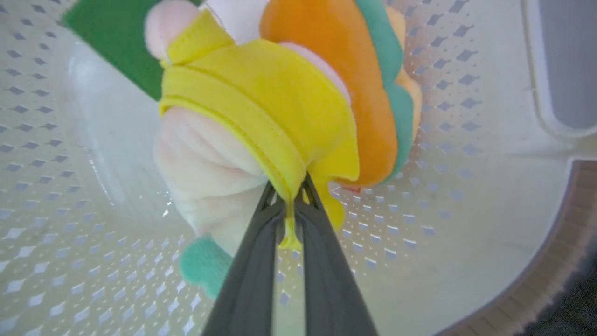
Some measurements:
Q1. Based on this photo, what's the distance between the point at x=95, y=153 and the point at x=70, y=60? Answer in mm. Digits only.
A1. 72

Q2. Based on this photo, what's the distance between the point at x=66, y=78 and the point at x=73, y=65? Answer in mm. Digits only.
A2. 11

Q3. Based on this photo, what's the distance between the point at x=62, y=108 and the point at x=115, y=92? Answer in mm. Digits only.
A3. 41

